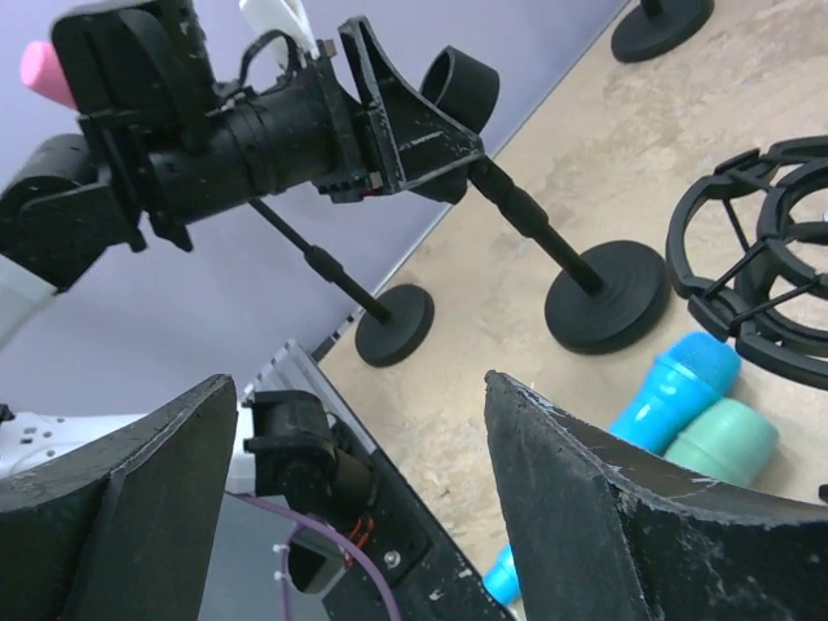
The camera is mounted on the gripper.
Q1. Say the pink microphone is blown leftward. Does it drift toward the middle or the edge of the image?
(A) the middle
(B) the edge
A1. B

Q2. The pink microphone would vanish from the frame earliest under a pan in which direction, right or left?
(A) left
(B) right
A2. B

